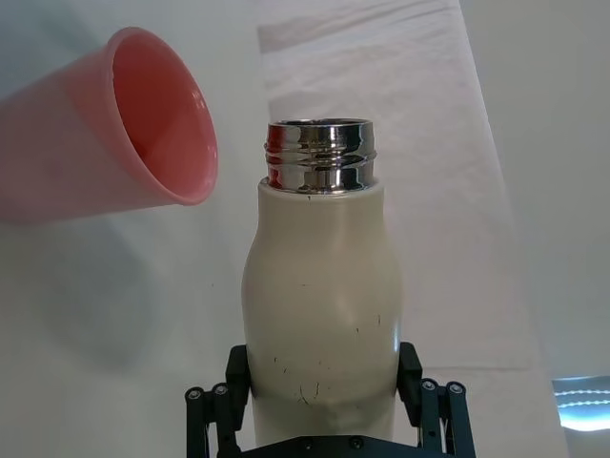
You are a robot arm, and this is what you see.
(1) Check whether the distance from the camera to pixel (487, 364) is below 0.9 m. Reply YES or NO.
Solution: YES.
(2) Check whether the distance from the camera to pixel (19, 437) is below 0.06 m. Reply YES or NO.
Solution: NO.
(3) Check whether the distance from the camera to pixel (119, 417) is below 0.3 m. Reply YES or NO.
Solution: YES.
(4) Check whether the distance from the camera to pixel (302, 389) is below 0.06 m. Reply YES or NO.
Solution: NO.
